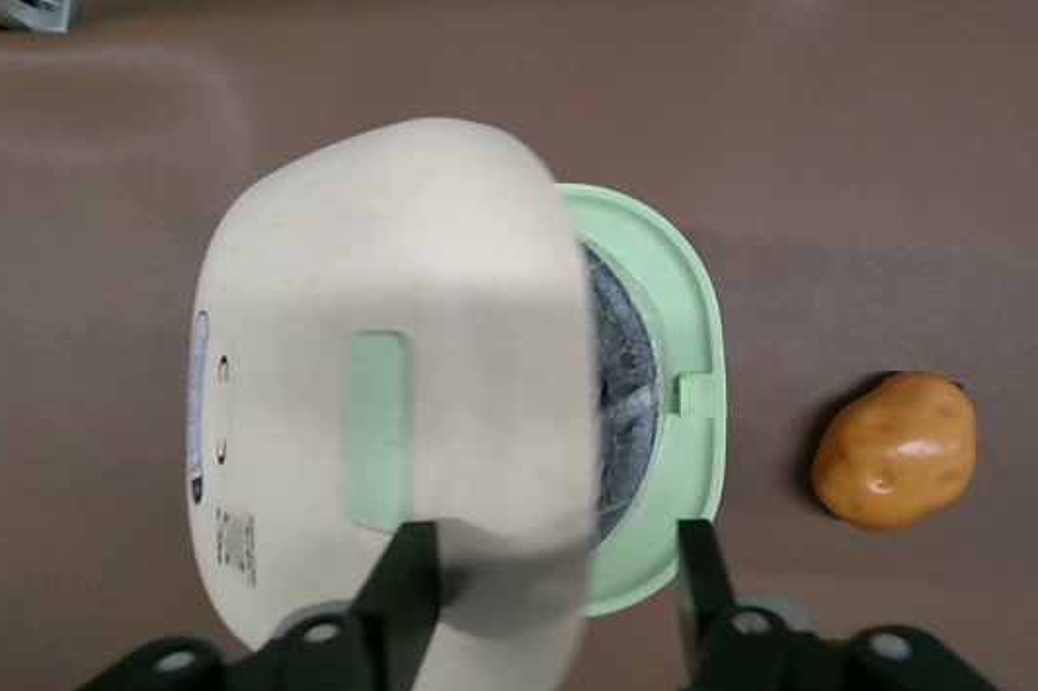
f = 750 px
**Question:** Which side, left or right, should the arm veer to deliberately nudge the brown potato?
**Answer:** Right

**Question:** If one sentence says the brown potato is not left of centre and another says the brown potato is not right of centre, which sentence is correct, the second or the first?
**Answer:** The first

